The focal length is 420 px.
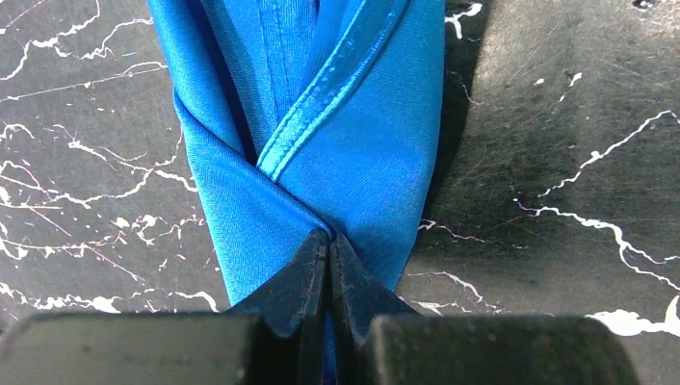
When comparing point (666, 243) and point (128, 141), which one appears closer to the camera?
point (666, 243)

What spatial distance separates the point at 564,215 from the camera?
0.120 m

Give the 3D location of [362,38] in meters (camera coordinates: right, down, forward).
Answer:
(0.006, -0.043, 0.115)

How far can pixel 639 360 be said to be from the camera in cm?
12.4

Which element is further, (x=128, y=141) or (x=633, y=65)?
(x=128, y=141)

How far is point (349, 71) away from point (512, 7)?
0.152 ft

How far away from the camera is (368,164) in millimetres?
127

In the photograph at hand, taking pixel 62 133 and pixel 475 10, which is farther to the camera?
pixel 62 133

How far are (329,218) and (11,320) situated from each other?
1.053ft

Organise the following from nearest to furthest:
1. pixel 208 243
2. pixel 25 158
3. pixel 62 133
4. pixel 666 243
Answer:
pixel 666 243 < pixel 208 243 < pixel 62 133 < pixel 25 158

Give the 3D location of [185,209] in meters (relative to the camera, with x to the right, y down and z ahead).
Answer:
(-0.070, 0.008, 0.188)

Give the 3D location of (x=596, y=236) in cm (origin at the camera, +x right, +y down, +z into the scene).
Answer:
(7.3, 1.2, 11.8)

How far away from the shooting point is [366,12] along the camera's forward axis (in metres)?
0.112

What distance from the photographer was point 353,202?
0.434 ft

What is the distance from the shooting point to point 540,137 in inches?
4.56

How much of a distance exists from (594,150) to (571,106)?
1.4 centimetres

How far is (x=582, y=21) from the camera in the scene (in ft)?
0.338

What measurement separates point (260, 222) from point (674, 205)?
119 mm

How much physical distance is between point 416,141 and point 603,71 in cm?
5.0

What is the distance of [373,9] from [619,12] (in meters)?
0.060

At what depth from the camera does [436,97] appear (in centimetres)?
11.9

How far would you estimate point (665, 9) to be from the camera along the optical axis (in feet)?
0.313

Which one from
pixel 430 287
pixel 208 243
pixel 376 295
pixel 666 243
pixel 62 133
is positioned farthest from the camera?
pixel 62 133
